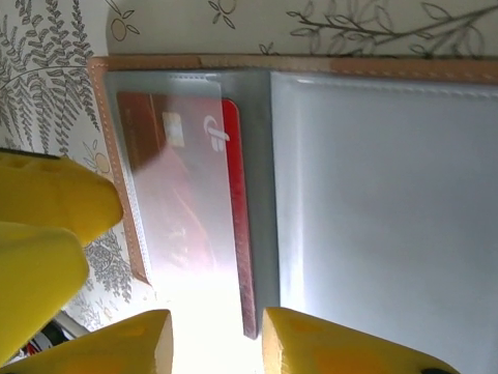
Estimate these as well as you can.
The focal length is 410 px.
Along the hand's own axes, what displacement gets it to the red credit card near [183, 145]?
1.0 cm to the left, 2.4 cm up, 5.4 cm forward

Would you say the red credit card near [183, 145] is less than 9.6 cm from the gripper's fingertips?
yes

